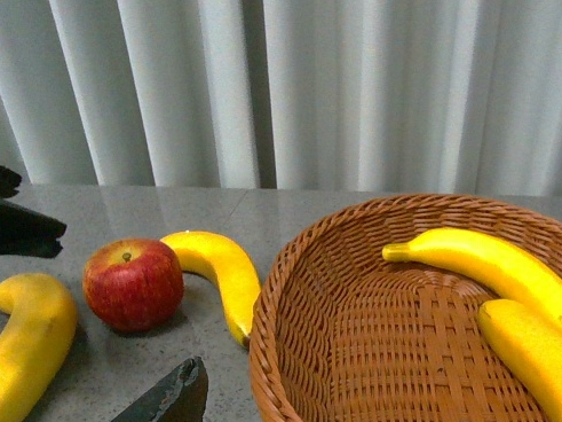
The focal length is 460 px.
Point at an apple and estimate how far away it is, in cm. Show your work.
Position in the image: (132, 276)
Endpoints: (127, 238), (138, 330)
Size in pixels = sqrt((138 - 127)**2 + (330 - 238)**2) = 93 px
Actual size ~ 7.2 cm
Depth = focal length * actual size / size in pixels = 460 * 7.2 / 93 = 35.6 cm
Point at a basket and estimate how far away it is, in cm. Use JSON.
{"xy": [384, 396], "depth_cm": 28.5}
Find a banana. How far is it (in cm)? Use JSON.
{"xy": [13, 374], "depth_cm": 27.3}
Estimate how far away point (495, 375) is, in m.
0.301
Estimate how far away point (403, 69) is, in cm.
58.2
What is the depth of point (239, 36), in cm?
54.2
